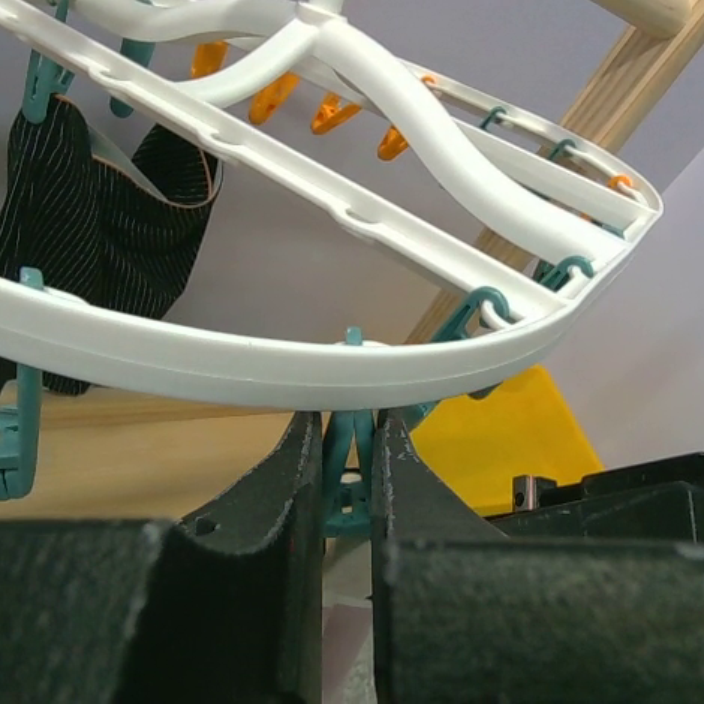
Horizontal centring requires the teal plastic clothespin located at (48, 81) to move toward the right.
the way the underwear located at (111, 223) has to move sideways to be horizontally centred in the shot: right.
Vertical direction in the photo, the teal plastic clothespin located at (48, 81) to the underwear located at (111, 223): down.
